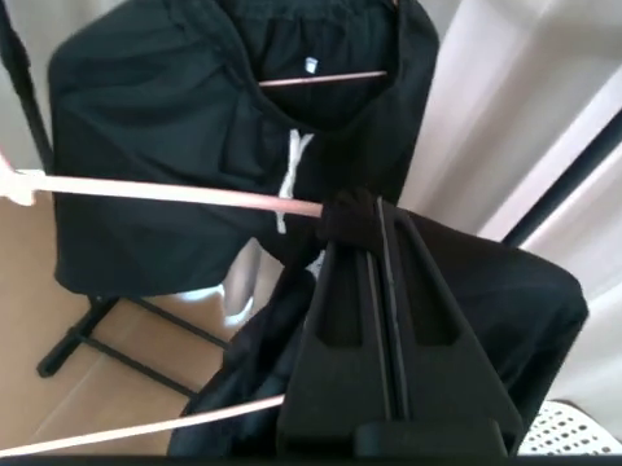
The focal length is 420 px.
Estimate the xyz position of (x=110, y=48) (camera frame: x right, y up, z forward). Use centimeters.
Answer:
(-16.2, 15.1, 35.7)

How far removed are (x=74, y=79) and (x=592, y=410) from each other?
4.152ft

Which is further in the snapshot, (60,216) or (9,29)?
(9,29)

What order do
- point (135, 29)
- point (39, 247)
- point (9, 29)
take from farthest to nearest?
point (39, 247) > point (9, 29) > point (135, 29)

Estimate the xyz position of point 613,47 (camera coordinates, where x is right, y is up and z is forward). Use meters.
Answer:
(0.358, 0.220, 0.472)

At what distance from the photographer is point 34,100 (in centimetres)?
71.2

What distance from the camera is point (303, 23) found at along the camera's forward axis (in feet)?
1.47

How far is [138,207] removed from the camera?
0.48 meters

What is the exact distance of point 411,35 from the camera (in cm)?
47.4

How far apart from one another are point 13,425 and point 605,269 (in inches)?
53.66

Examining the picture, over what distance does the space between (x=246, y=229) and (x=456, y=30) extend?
38.6cm

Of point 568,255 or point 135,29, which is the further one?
point 568,255

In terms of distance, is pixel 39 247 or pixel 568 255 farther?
pixel 39 247

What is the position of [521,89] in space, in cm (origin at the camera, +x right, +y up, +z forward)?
(30.4, 20.6, 58.7)

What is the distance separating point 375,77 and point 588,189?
0.43m

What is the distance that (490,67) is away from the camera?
1.926ft

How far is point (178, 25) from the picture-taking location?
1.196ft

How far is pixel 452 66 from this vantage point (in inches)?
23.19

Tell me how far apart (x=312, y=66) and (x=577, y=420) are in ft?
3.72

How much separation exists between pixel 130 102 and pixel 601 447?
131.2 cm

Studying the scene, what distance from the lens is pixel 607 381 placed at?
0.90m

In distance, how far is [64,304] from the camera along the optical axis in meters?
1.30

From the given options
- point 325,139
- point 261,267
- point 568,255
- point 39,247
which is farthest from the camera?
point 39,247
